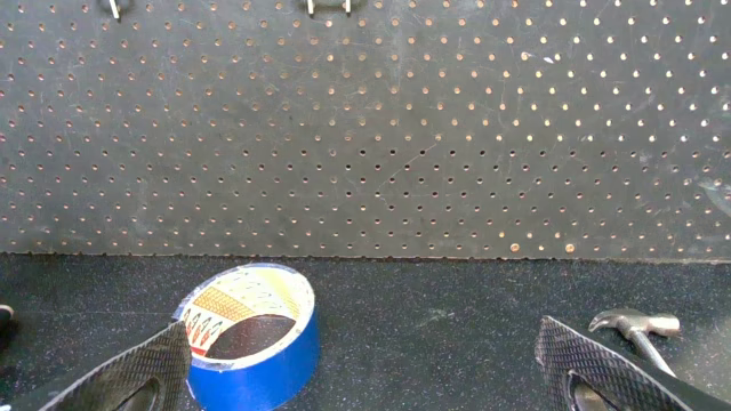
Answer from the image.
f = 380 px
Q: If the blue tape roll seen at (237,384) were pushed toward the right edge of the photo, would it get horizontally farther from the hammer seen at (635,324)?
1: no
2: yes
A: 1
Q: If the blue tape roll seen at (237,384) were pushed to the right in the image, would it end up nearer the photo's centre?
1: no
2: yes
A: 2
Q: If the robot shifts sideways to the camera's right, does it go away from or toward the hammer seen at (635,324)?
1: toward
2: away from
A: 1
